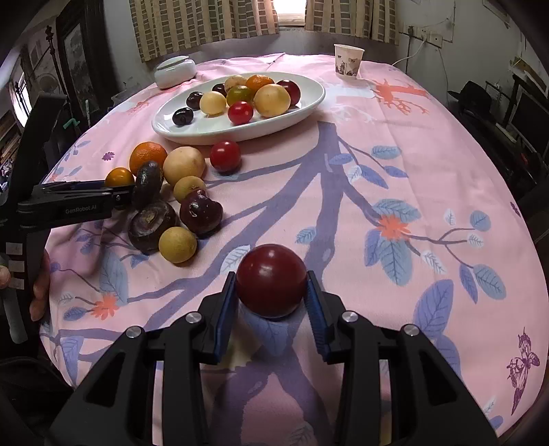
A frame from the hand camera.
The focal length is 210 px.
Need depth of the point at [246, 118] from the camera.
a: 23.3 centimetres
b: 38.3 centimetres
a
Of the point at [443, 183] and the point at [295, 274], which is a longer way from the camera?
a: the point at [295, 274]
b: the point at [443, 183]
b
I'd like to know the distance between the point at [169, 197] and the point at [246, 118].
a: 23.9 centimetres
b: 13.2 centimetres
b
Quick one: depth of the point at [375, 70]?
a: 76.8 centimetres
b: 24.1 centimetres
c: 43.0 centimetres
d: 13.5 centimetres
c
